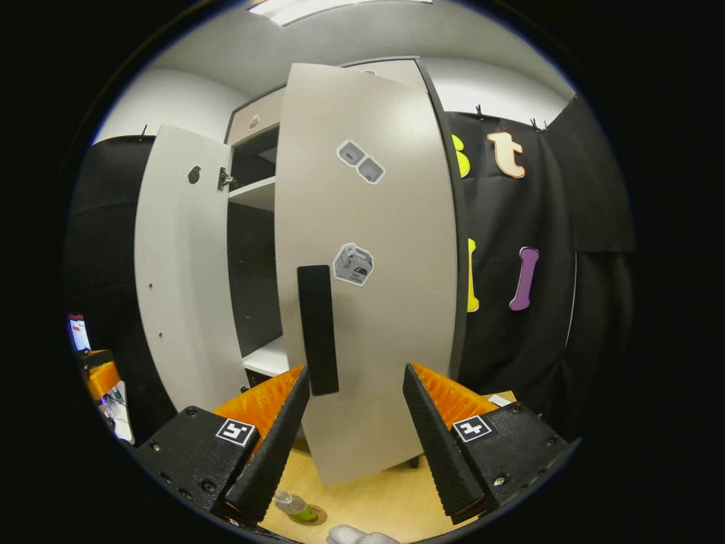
Query: is point [447, 135] behind point [517, 254] depth-wise
Answer in JSON.
Result: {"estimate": false}
Query: Depth reading at point [442, 329], in cm? Answer in JSON.
Result: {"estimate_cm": 33.5}
Query: Could you estimate how far point [508, 236] is from the camera, in cm? Answer in JSON.
Result: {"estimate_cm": 79.5}
Query: distance camera point [415, 268]
Answer in cm. Answer in JSON.
Result: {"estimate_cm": 32.6}
Query: Taking depth into account, what's the distance between point [176, 313] and point [415, 268], in cm? Answer in JSON.
Result: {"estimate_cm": 45.6}
Query: Estimate the distance from the camera to point [176, 313]. Answer in cm. Answer in JSON.
Result: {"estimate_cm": 32.8}
Query: If I'm looking through this camera, how far away is point [454, 273], in cm? Answer in JSON.
Result: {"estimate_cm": 33.0}
